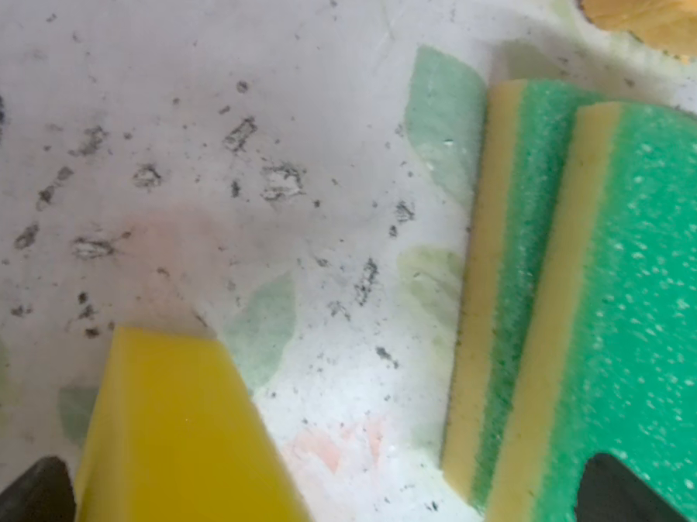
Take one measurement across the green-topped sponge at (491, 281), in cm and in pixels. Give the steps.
Actual span ≈ 11.2 cm
Opposite edges: (441, 460), (548, 80)
Apparent span = sqrt((548 - 441)^2 + (460 - 80)^2) = 395 px
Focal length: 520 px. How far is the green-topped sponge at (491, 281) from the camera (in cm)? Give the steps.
Depth = focal length * actual span / apparent span = 520 * 11.2 / 395 = 14.7 cm
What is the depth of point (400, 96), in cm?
14.9
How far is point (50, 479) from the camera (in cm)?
8.9
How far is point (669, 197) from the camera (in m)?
0.132
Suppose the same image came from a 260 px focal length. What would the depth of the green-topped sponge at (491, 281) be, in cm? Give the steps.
Depth = focal length * actual span / apparent span = 260 * 11.2 / 395 = 7.4 cm
